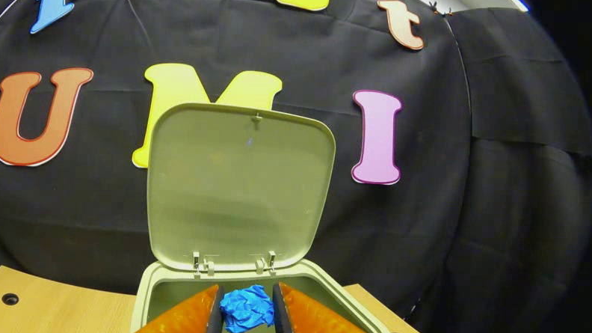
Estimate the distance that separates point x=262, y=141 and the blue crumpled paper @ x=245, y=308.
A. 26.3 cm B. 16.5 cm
B
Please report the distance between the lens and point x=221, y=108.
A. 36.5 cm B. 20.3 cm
B
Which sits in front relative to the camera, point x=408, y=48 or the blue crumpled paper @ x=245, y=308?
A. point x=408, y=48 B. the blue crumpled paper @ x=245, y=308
B
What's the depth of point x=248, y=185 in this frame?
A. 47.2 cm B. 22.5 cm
B
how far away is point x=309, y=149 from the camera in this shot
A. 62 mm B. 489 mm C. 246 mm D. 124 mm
C
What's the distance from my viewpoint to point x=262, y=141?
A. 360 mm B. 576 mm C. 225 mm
C
